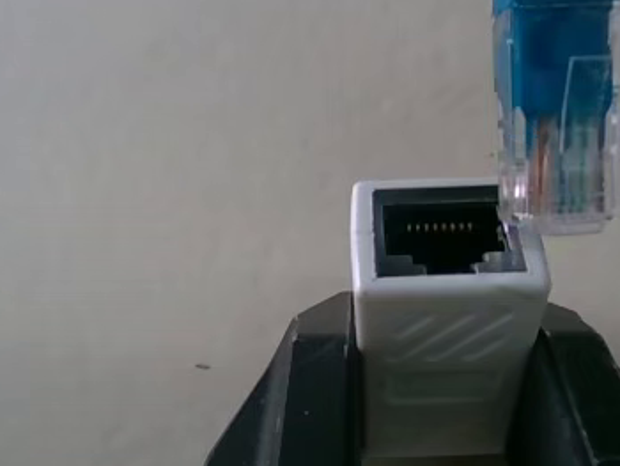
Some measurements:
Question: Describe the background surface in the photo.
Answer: It is a plain, pale greyish-beige surface with a small dark speck.

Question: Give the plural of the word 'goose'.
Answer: geese

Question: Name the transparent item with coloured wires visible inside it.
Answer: a network cable plug

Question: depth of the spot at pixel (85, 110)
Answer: 0.141 m.

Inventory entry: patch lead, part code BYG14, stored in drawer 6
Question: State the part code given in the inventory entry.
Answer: BYG14

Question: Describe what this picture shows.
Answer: Dark gripper jaws hold a white network coupler with its socket facing the camera, while a clear plug with a blue end is close to the socket's corner.

